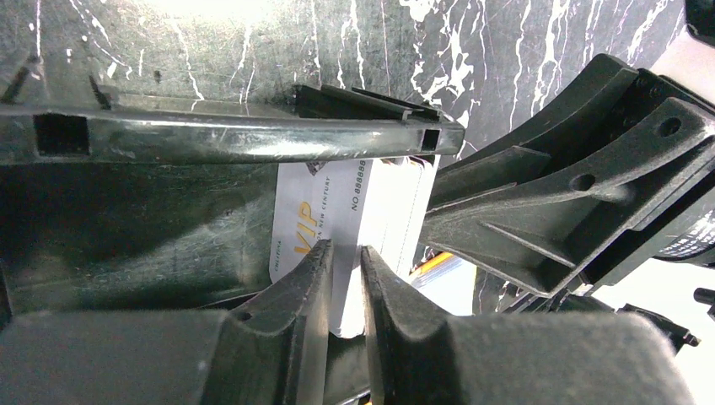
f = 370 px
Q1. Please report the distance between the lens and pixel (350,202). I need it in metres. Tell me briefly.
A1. Maybe 0.140 m.

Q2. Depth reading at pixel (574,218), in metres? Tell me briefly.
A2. Approximately 0.167 m.

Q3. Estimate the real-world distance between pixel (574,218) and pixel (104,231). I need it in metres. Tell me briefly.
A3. ~0.201 m

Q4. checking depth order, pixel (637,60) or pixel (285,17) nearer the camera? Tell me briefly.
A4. pixel (285,17)

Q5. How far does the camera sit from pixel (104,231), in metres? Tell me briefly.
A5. Approximately 0.139 m.

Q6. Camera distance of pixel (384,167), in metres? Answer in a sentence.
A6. I'd say 0.133 m.

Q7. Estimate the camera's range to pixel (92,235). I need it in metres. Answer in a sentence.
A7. The depth is 0.138 m.

